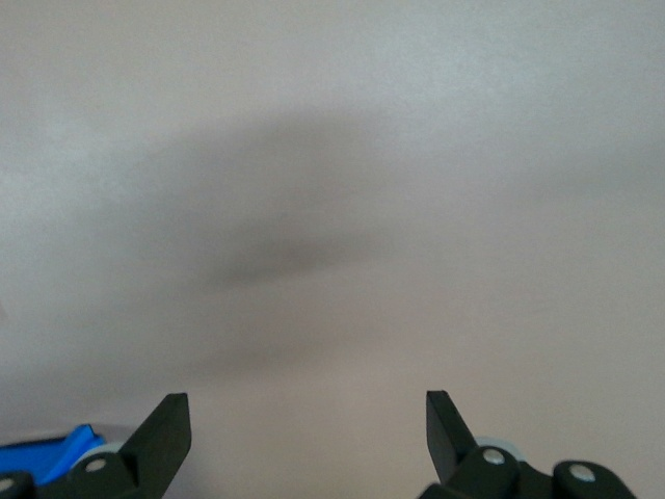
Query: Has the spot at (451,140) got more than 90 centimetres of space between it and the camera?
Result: No
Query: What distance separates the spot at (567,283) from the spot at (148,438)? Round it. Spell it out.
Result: Forty-two centimetres
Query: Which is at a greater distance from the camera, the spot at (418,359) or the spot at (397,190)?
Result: The spot at (418,359)
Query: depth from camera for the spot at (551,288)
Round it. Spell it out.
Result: Forty-one centimetres
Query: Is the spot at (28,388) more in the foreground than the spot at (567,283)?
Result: No
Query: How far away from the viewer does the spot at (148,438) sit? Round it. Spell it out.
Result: Twelve centimetres
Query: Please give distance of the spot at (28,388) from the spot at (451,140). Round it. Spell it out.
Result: Fifty-seven centimetres
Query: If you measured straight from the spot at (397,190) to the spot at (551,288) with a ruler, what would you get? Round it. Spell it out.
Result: Nineteen centimetres
